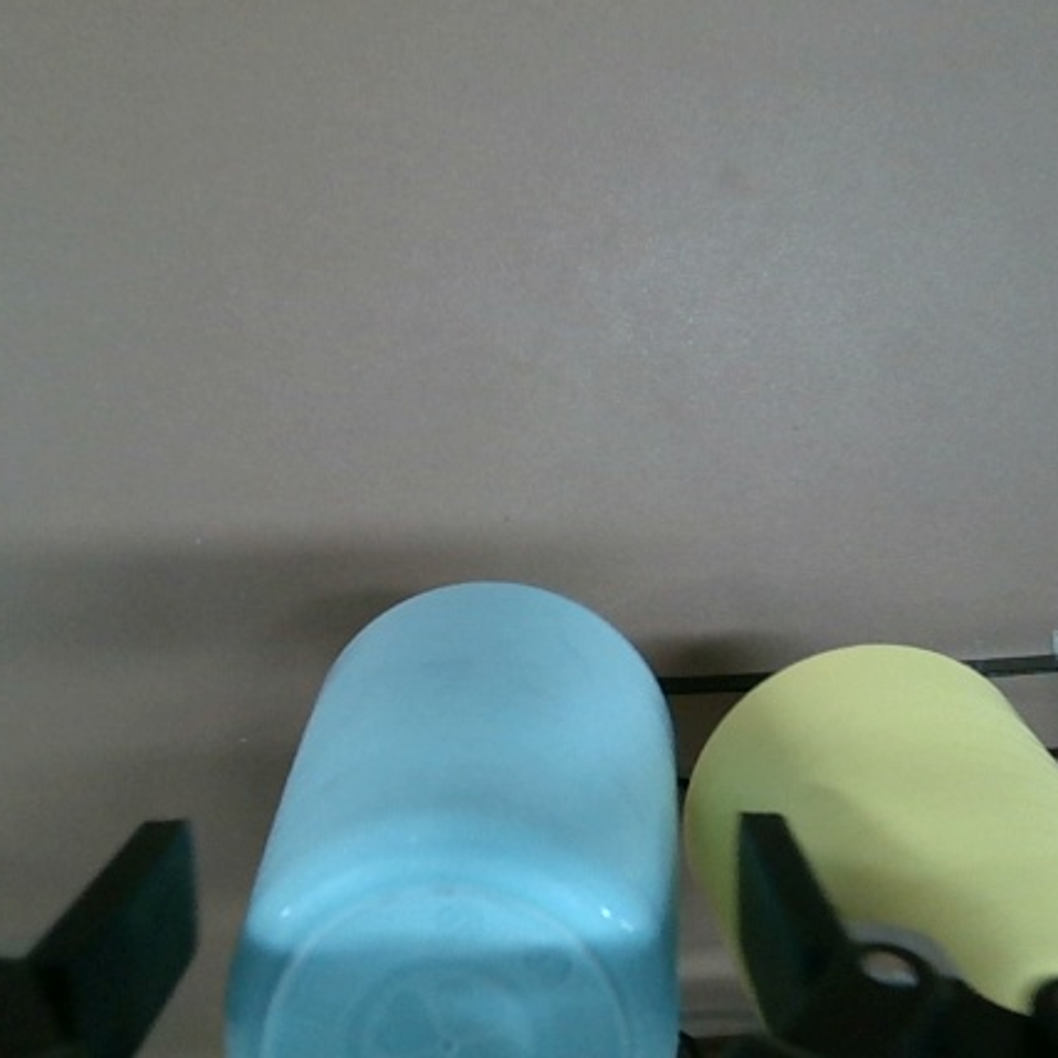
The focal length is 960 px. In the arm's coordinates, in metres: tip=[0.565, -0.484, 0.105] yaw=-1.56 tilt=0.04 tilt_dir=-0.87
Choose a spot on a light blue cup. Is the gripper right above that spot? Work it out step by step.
Light blue cup: pixel (463, 898)
Going straight down, the gripper lands at: (469, 837)
Gap right in the image: about 0.001 m
Gap up in the image: about 0.011 m, after correcting for the viewing angle (in raw pixels, the point is below the landing spot)
Image right, in the arm's axes = (cos(yaw), sin(yaw)) = (cos(-1.56), sin(-1.56)) = (0.011, -1.000)
Image up, in the arm's axes = (-sin(yaw), cos(yaw)) = (1.000, 0.011)
Move = gap right * image right + gap up * image up = 0.001 * (0.011, -1.000) + 0.011 * (1.000, 0.011) = (0.011, -0.001) m
Goal = tip + move = (0.565, -0.484) + (0.011, -0.001) = (0.576, -0.485) m
Distance to move = sqrt(0.011^2 + (-0.001)^2) = 0.011 m
Lined up (within 0.02 m)? 0.011 < 0.02, so yes
